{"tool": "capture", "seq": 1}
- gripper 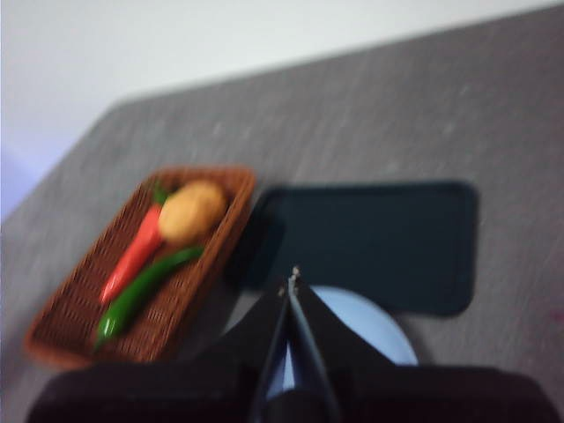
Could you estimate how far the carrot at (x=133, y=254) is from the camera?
About 0.510 metres
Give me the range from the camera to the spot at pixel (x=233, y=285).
About 0.459 metres
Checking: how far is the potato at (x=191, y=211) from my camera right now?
About 0.484 metres
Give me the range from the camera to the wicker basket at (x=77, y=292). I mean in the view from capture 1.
About 0.485 metres
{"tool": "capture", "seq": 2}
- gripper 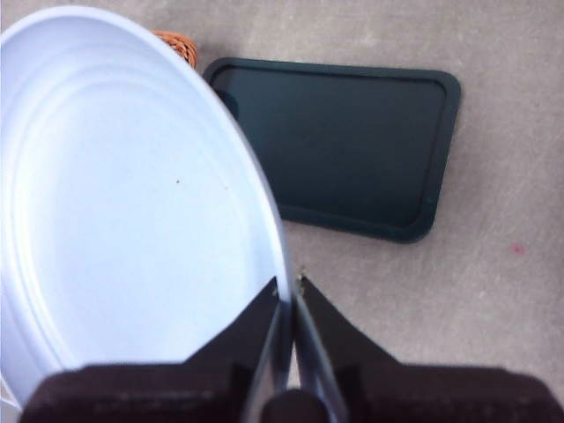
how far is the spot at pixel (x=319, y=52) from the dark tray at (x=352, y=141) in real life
About 0.114 metres
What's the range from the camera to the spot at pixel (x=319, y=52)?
About 0.421 metres
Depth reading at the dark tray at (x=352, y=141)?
About 0.377 metres
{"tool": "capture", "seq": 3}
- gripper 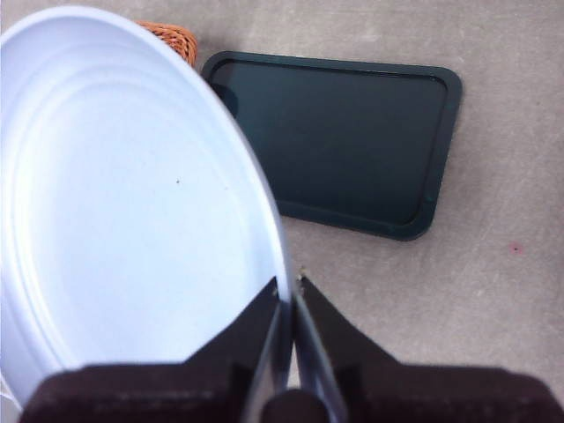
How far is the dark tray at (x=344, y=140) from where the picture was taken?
About 0.378 metres
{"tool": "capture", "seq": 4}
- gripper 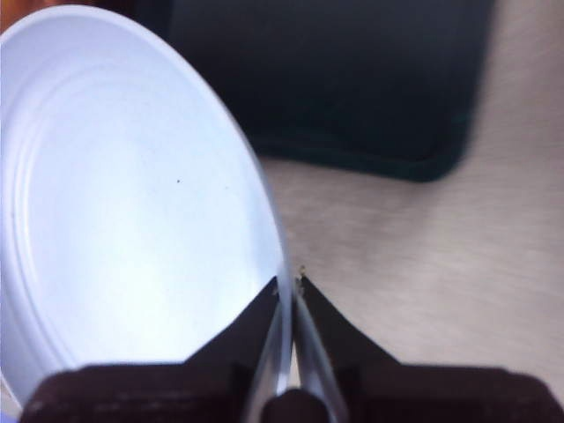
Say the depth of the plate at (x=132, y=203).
About 0.175 metres
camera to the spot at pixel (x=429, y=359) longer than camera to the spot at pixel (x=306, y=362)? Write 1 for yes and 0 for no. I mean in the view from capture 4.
1
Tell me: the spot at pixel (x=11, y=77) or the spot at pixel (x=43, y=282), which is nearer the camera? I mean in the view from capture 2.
The spot at pixel (x=11, y=77)
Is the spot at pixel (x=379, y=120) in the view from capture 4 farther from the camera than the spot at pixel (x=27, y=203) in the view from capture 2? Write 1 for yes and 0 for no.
1
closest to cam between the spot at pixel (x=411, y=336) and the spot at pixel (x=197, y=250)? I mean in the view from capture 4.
The spot at pixel (x=197, y=250)
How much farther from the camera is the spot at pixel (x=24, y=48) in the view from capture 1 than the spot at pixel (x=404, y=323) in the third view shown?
0.663 metres
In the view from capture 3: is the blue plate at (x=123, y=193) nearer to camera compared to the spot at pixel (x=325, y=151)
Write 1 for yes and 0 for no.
1
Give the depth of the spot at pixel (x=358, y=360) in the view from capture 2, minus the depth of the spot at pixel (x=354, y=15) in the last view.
-0.162 metres
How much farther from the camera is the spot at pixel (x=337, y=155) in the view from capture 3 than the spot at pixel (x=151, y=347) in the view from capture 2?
0.191 metres
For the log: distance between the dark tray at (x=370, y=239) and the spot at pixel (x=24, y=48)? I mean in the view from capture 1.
About 1.023 metres
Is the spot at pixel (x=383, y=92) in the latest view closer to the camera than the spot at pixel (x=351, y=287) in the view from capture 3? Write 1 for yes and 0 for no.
1
